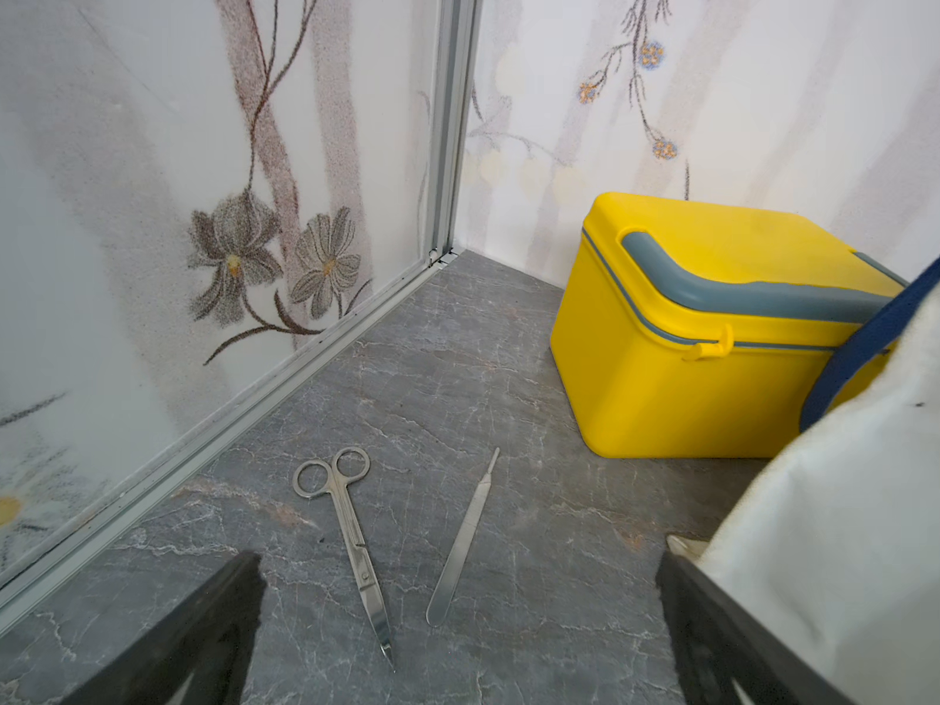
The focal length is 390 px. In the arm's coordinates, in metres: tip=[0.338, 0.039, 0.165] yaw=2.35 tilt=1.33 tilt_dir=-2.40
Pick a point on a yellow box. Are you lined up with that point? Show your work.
Yellow box: at (698, 341)
Going straight down, the gripper lands: below the image
Gap right in the image ≈ 0.146 m
Gap up in the image ≈ 0.138 m
Image right, in the arm's axes = (cos(yaw), sin(yaw)) = (cos(2.35), sin(2.35)) = (-0.703, 0.711)
Image up, in the arm's axes = (-sin(yaw), cos(yaw)) = (-0.711, -0.703)
Move = gap right · image right + gap up · image up = 0.146 · (-0.703, 0.711) + 0.138 · (-0.711, -0.703) = (-0.201, 0.007) m
Goal = tip + move = (0.338, 0.039) + (-0.201, 0.007) = (0.137, 0.046) m
Distance to move = √((-0.201)² + 0.007²) = 0.201 m
Lined up (within 0.02 m)? 0.201 ≥ 0.02, so no
